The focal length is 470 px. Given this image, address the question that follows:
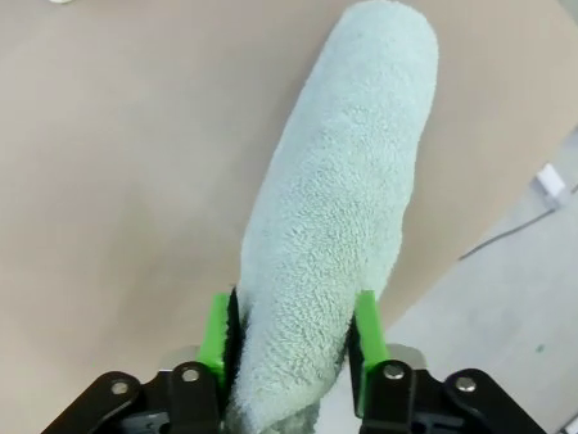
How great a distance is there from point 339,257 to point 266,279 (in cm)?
2.4

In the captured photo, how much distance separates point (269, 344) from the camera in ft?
0.413

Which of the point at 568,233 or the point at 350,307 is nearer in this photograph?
the point at 350,307

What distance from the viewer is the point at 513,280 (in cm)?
128.0

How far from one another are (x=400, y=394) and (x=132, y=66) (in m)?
0.266

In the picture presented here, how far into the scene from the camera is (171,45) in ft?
0.929

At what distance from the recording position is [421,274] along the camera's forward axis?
31.1 cm

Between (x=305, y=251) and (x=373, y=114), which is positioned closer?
(x=305, y=251)

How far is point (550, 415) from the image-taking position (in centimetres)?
136.7

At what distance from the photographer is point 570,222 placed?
125.5cm

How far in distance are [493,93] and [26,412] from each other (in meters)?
0.445

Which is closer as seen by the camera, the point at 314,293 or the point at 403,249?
the point at 314,293

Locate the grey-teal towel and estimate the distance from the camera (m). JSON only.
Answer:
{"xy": [341, 197], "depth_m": 0.160}

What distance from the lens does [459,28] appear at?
28.4 centimetres

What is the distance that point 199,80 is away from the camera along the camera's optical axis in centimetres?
28.7

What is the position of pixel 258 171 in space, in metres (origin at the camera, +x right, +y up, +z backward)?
(-0.019, 0.029, -0.298)

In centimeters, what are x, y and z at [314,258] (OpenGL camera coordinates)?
(0.8, -1.3, -14.2)

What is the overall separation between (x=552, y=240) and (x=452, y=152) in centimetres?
119.4
